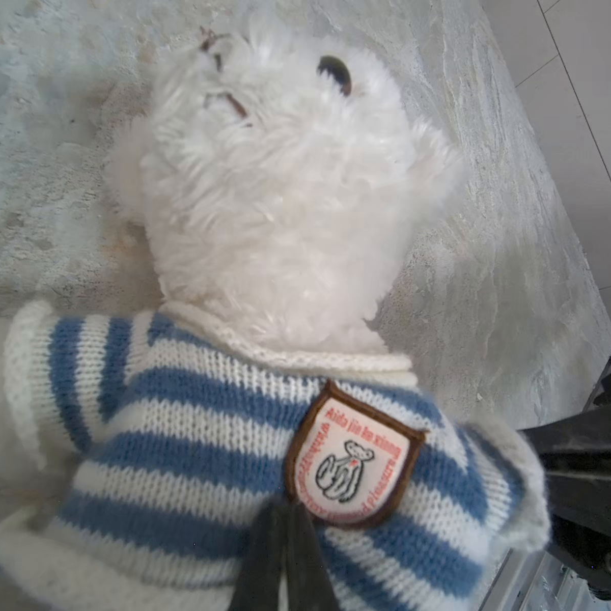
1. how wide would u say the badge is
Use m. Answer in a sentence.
From the image, the width of the badge is estimated at 0.030 m.
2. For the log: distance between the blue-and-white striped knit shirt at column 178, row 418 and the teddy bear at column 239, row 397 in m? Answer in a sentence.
The blue-and-white striped knit shirt at column 178, row 418 and the teddy bear at column 239, row 397 sit about 0.016 m from each other.
